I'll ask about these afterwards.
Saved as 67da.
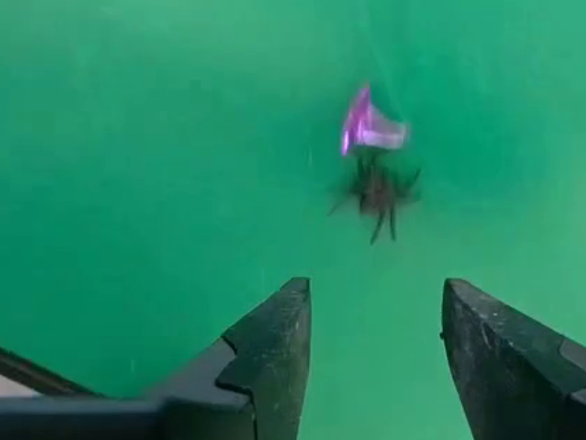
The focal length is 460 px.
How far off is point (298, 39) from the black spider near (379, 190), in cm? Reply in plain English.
The distance is about 5.8 centimetres.
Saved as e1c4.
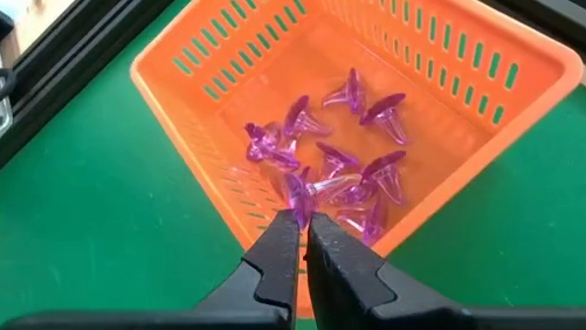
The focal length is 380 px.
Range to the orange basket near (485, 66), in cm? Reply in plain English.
It's 14.2 centimetres away.
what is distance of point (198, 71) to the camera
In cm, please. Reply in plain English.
The camera is 20.8 centimetres from point (198, 71).
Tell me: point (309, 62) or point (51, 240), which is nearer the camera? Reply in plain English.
Point (309, 62) is nearer the lens.
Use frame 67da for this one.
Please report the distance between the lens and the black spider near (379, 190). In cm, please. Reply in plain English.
I'd estimate 16.2 centimetres.
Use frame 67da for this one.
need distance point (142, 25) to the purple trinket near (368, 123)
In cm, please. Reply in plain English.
I'd say 8.5 centimetres.
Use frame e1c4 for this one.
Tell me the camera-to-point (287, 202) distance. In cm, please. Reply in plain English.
Maybe 18.8 centimetres.
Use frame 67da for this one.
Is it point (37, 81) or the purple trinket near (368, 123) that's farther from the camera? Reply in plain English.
Point (37, 81).
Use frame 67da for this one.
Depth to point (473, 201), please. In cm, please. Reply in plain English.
Depth: 15.6 centimetres.
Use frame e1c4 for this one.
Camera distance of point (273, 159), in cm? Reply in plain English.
20.0 centimetres from the camera.
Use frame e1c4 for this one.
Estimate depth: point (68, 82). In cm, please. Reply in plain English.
It's about 28.8 centimetres away.
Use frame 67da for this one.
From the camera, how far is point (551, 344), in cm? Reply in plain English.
Depth: 6.8 centimetres.
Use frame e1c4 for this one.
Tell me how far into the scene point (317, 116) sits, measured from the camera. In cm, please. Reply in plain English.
Around 20.0 centimetres.
